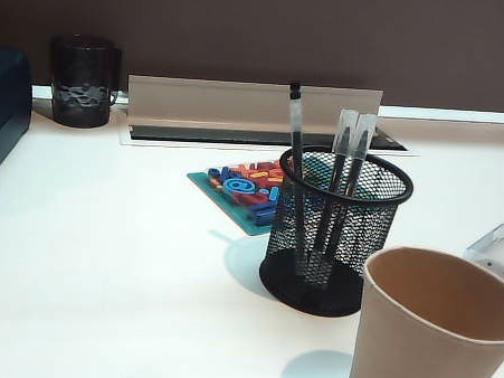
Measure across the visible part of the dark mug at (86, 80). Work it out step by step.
Real size ~ 11.4 cm
Edge pixels: (86, 36), (86, 126)
Size in pixels = 126 - 36 = 90 px
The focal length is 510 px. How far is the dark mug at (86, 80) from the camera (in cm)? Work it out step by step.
Depth = focal length * real size / size in pixels = 510 * 11.4 / 90 = 64.6 cm
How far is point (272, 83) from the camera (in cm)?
74.2
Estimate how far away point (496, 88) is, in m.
0.801
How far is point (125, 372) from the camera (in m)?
0.302
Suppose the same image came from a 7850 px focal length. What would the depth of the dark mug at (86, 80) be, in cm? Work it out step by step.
Depth = focal length * real size / size in pixels = 7850 * 11.4 / 90 = 994.3 cm
